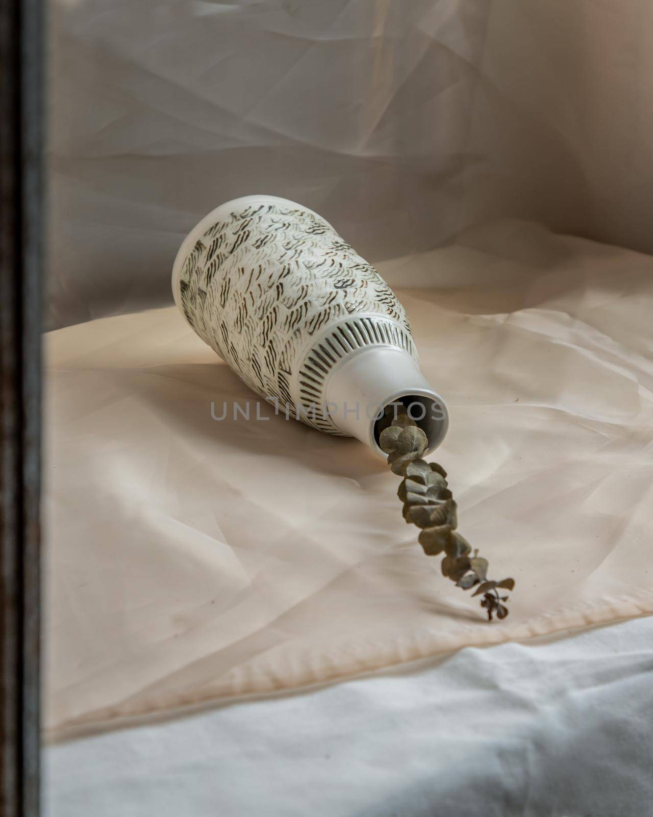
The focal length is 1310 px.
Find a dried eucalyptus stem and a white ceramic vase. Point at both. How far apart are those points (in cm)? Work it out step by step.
Dried eucalyptus stem: pixel (435, 510), depth: about 74.0 cm
White ceramic vase: pixel (302, 318), depth: about 85.8 cm
Difference across the image: about 13.9 cm
Depth difference = 85.8 - 74.0 = 11.8 cm
Distance = sqrt(difference across the image^2 + depth difference^2) = sqrt(13.9^2 + 11.8^2) = 18.2 cm
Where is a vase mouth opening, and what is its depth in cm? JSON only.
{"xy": [421, 416], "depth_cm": 84.7}
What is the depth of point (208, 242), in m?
0.936
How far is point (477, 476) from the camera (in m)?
0.844
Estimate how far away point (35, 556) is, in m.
0.498
